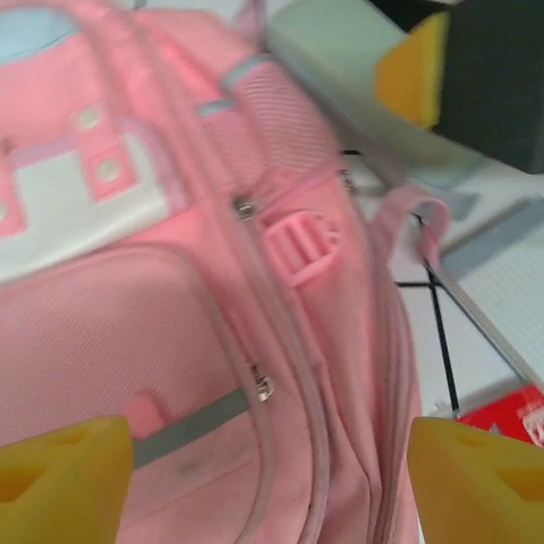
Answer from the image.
**Approaching the zipper slider at (263, 384) to sweep it over to the red packet at (523, 416): come at it from the right or left, in camera terms?**
Left.

**Poking the red packet at (523, 416) so it moves away from the image's vertical centre line: left or right side?**
Left.

